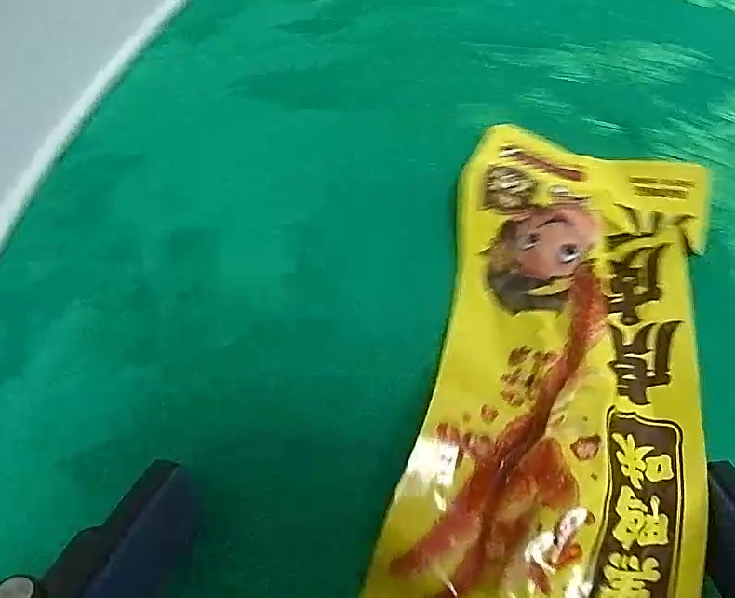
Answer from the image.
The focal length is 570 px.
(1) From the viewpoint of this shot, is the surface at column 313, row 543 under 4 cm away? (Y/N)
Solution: N.
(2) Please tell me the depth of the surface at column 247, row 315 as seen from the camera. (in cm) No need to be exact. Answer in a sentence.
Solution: From where the picture was taken, the surface at column 247, row 315 is about 14 cm away.
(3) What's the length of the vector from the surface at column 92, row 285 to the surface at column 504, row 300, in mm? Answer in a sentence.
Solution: From the surface at column 92, row 285 to the surface at column 504, row 300 it is 115 mm.
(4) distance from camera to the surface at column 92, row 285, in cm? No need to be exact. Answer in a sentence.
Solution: Along the camera's viewing axis, the surface at column 92, row 285 is 15 cm out.
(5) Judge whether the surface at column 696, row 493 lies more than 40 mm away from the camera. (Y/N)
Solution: Y.
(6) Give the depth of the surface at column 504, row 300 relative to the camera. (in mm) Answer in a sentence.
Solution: Measured from the camera, the surface at column 504, row 300 is 133 mm away.
